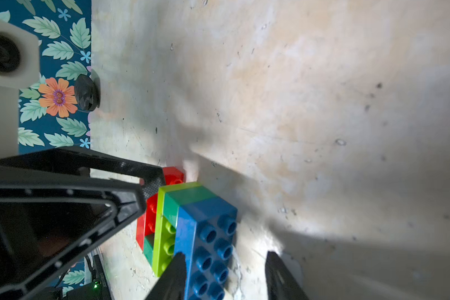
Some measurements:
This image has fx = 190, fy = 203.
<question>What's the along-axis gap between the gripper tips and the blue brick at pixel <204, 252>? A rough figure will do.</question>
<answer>1 centimeter</answer>
